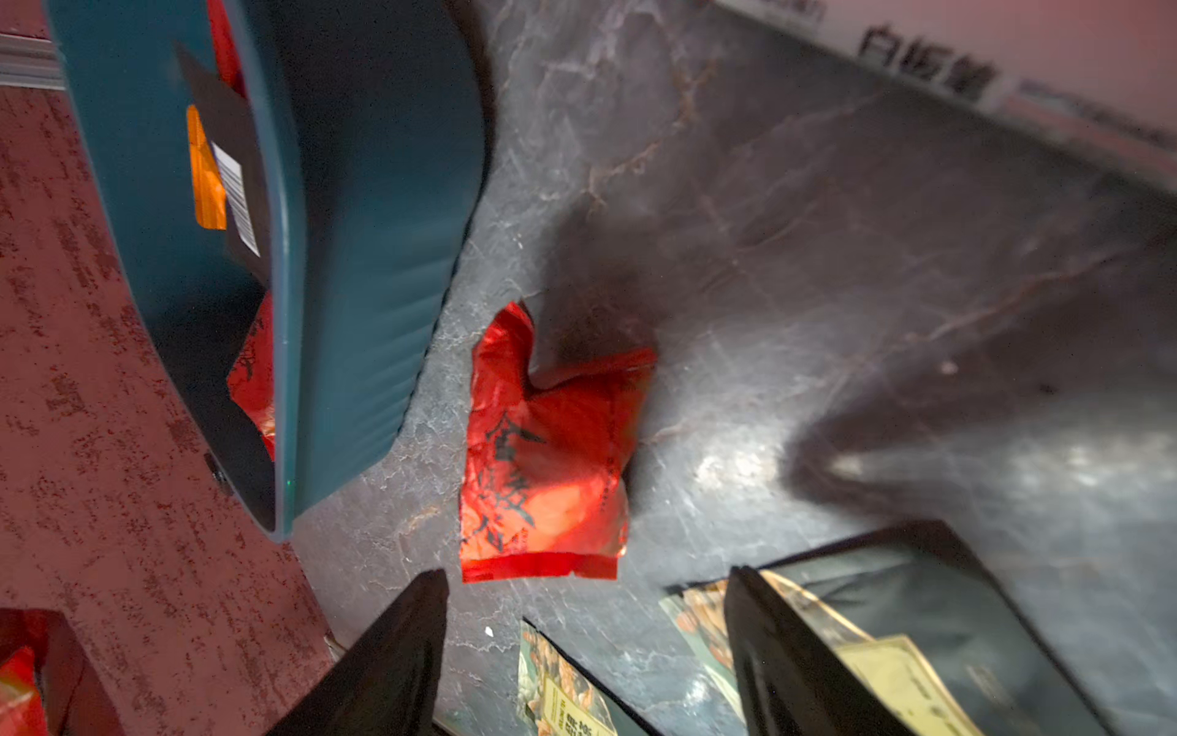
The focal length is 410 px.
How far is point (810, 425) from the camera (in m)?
0.099
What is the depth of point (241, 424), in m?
0.233
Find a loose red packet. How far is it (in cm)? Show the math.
Pixel: (547, 457)
Endpoints: (466, 438), (628, 464)
Apparent size = sqrt((628 - 466)**2 + (464 - 438)**2) = 164 px
True size ~ 4.3 cm
Depth = focal length * true size / apparent size = 410 * 4.3 / 164 = 10.8 cm
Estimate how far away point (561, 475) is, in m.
0.103
